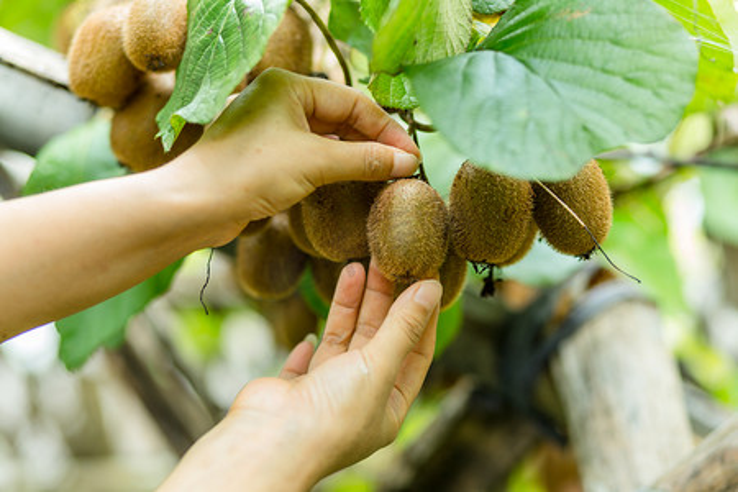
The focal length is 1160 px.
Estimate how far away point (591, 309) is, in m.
1.034
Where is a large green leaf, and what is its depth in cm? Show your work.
Location: (107, 320)
Edges: (59, 355), (181, 263)
Size in pixels = sqrt((181 - 59)**2 + (355 - 263)**2) = 153 px
True size ~ 11.4 cm
Depth = focal length * true size / size in pixels = 1160 * 11.4 / 153 = 86.4 cm
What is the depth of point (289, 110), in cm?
62.7
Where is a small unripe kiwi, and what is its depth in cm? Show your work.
Location: (489, 214)
Edges: (484, 169), (494, 263)
Size in pixels = sqrt((494 - 484)**2 + (263 - 169)**2) = 95 px
True size ~ 5.2 cm
Depth = focal length * true size / size in pixels = 1160 * 5.2 / 95 = 63.5 cm
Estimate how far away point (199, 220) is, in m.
0.618
